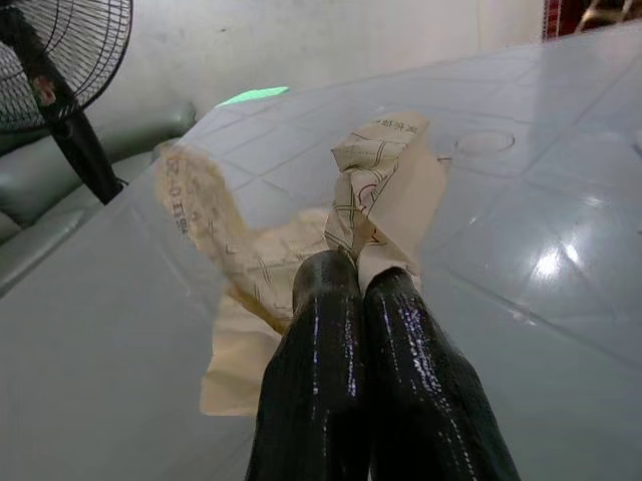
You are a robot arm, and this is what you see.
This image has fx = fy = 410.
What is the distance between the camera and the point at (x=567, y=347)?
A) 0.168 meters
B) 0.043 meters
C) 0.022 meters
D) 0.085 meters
A
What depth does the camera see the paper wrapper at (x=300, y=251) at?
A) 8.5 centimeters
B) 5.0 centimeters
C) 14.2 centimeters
C
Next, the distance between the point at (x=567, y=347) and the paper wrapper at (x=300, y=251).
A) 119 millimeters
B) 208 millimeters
A
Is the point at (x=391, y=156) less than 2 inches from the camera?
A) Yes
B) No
B
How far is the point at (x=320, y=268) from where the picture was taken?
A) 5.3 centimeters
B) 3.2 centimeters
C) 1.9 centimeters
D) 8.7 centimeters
D
